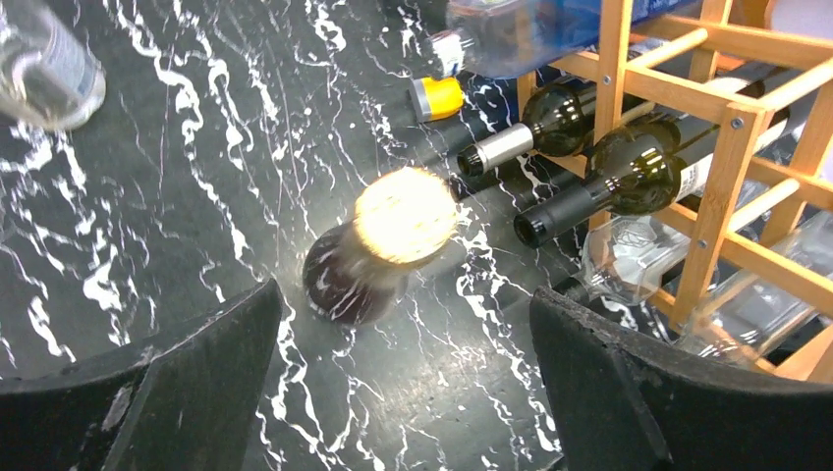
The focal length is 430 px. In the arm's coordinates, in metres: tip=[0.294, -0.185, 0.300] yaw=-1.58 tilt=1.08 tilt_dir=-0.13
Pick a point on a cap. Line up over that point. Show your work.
Cap: at (435, 95)
Going straight down, the gripper lands at: (341, 310)
Offset right in the picture ≈ 0.090 m
Offset up in the picture ≈ 0.229 m
Picture right, in the arm's axes = (cos(yaw), sin(yaw)) = (cos(-1.58), sin(-1.58)) = (-0.009, -1.000)
Picture up, in the arm's axes = (-sin(yaw), cos(yaw)) = (1.000, -0.009)
Move = offset right × picture right + offset up × picture up = 0.090 × (-0.009, -1.000) + 0.229 × (1.000, -0.009) = (0.228, -0.092) m
Target = tip + move = (0.294, -0.185) + (0.228, -0.092) = (0.522, -0.277) m
Length of the move = √(0.228² + (-0.092)²) = 0.246 m
Already lined up (within 0.02 m)? 0.246 ≥ 0.02, so no
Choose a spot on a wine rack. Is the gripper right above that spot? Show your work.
Wine rack: at (703, 34)
Going straight down, the gripper lands at: (341, 310)
Offset right in the picture ≈ 0.286 m
Offset up in the picture ≈ 0.232 m
Picture right, in the arm's axes = (cos(yaw), sin(yaw)) = (cos(-1.58), sin(-1.58)) = (-0.009, -1.000)
Picture up, in the arm's axes = (-sin(yaw), cos(yaw)) = (1.000, -0.009)
Move = offset right × picture right + offset up × picture up = 0.286 × (-0.009, -1.000) + 0.232 × (1.000, -0.009) = (0.229, -0.288) m
Target = tip + move = (0.294, -0.185) + (0.229, -0.288) = (0.523, -0.473) m
Length of the move = √(0.229² + (-0.288)²) = 0.368 m
Lined up (within 0.02 m)? 0.368 ≥ 0.02, so no
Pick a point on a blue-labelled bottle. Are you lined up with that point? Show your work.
Blue-labelled bottle: at (507, 36)
Going straight down, the gripper lands at: (341, 310)
Offset right in the picture ≈ 0.101 m
Offset up in the picture ≈ 0.197 m
Picture right, in the arm's axes = (cos(yaw), sin(yaw)) = (cos(-1.58), sin(-1.58)) = (-0.009, -1.000)
Picture up, in the arm's axes = (-sin(yaw), cos(yaw)) = (1.000, -0.009)
Move = offset right × picture right + offset up × picture up = 0.101 × (-0.009, -1.000) + 0.197 × (1.000, -0.009) = (0.196, -0.103) m
Target = tip + move = (0.294, -0.185) + (0.196, -0.103) = (0.490, -0.288) m
Length of the move = √(0.196² + (-0.103)²) = 0.221 m
Lined up (within 0.02 m)? 0.221 ≥ 0.02, so no
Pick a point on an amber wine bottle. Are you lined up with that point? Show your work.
Amber wine bottle: at (649, 162)
Going straight down, the gripper lands at: (341, 310)
Offset right in the picture ≈ 0.208 m
Offset up in the picture ≈ 0.105 m
Picture right, in the arm's axes = (cos(yaw), sin(yaw)) = (cos(-1.58), sin(-1.58)) = (-0.009, -1.000)
Picture up, in the arm's axes = (-sin(yaw), cos(yaw)) = (1.000, -0.009)
Move = offset right × picture right + offset up × picture up = 0.208 × (-0.009, -1.000) + 0.105 × (1.000, -0.009) = (0.103, -0.209) m
Target = tip + move = (0.294, -0.185) + (0.103, -0.209) = (0.397, -0.394) m
Length of the move = √(0.103² + (-0.209)²) = 0.233 m
Lined up (within 0.02 m)? 0.233 ≥ 0.02, so no
